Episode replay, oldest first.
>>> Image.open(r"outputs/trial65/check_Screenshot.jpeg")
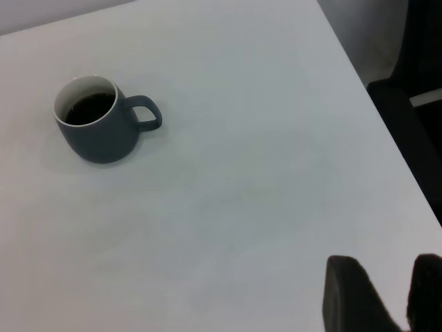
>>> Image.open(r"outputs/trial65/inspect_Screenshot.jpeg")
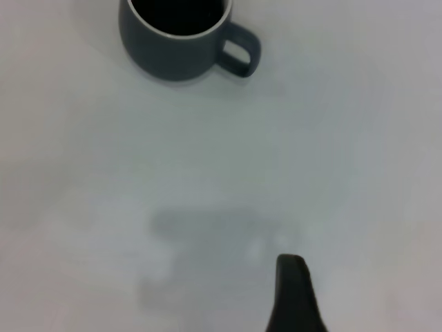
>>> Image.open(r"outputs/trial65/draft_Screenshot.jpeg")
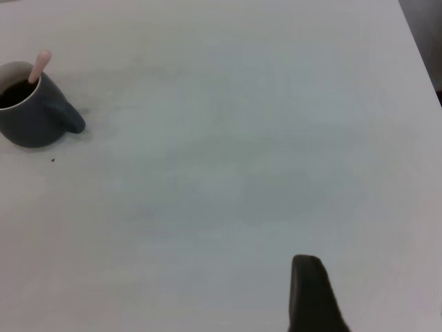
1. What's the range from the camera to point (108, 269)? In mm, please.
485mm.
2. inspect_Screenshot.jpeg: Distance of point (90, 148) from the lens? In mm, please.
382mm.
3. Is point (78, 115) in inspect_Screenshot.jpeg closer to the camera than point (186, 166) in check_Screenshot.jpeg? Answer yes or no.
Yes.
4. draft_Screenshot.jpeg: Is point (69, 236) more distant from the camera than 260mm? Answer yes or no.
Yes.
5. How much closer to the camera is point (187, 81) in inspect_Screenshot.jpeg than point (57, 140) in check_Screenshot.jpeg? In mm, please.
176mm.
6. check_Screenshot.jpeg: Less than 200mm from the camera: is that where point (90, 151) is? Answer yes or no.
No.
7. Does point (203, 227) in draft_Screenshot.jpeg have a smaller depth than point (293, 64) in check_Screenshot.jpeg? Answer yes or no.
Yes.
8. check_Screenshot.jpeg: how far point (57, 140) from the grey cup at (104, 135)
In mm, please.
110mm.
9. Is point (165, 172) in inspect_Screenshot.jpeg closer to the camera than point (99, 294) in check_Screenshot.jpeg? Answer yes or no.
Yes.
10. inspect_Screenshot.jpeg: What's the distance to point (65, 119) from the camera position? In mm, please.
382mm.
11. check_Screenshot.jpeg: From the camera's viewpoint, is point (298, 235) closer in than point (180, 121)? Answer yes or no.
Yes.
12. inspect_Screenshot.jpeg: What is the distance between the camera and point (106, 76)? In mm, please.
397mm.
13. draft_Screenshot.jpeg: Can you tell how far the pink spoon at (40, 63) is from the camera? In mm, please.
520mm.
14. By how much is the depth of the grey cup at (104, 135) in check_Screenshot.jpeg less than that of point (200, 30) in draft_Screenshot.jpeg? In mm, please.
149mm.
